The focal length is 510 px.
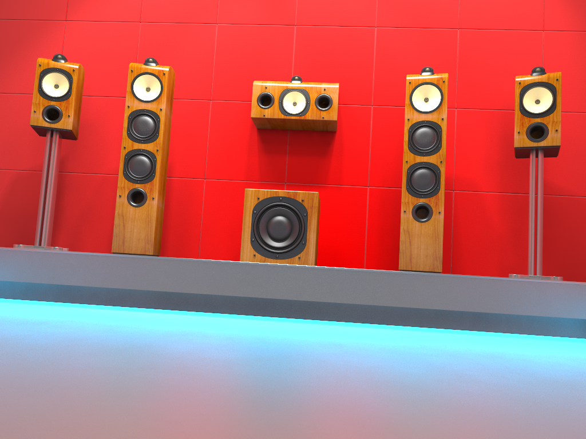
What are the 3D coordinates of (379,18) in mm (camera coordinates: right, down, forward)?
(536, -1245, 3140)

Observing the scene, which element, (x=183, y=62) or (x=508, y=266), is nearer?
(x=508, y=266)

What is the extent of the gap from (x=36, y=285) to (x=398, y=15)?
8.44ft

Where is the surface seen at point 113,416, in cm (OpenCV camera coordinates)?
(-27, 29, 76)

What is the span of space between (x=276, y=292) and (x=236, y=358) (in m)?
0.95

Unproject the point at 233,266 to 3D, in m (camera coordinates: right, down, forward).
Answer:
(-0.26, 0.21, 2.26)

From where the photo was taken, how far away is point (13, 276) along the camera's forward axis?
2331 mm

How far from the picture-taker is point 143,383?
0.97 metres

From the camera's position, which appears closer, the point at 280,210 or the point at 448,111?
the point at 280,210

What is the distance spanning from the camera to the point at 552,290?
2.14 m

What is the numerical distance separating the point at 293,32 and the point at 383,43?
558 mm

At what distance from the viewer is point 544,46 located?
3044mm

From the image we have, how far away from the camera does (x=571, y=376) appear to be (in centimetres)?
133

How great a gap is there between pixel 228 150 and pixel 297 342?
1.75m

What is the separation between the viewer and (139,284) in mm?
2283

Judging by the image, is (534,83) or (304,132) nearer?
(534,83)

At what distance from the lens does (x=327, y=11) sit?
125 inches

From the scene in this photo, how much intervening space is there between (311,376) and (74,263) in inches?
62.3

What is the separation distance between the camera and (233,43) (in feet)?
10.5

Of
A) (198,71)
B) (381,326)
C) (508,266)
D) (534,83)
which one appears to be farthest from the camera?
(198,71)

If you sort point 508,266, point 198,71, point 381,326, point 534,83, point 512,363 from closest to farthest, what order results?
1. point 512,363
2. point 381,326
3. point 534,83
4. point 508,266
5. point 198,71

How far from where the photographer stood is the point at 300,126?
119 inches

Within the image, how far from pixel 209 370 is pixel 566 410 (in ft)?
2.38
